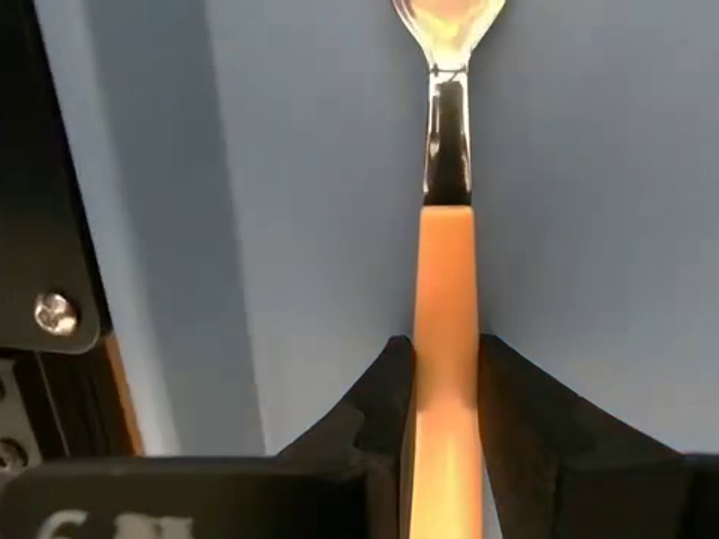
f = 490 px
**Question:** Estimate the camera's range to the fork at (444, 324). (in centimeters)
**Answer:** 9.5 centimeters

**Question:** Quick one: depth of point (608, 303) (centimeters)?
**Answer:** 8.9 centimeters

**Question:** The fork at (444, 324) to point (146, 184), how far (centimeters)?
**Answer:** 6.7 centimeters

**Question:** Roughly how far is point (718, 343) from point (698, 352) in the actual scene (centimeters)?
**Answer:** 0.4 centimeters

**Question:** From where this photo was taken, how far away is point (475, 75) (centimeters)?
**Answer:** 8.5 centimeters

**Question:** Where along the depth axis is point (698, 352), counting from the camera (centimeters)?
**Answer:** 8.6 centimeters

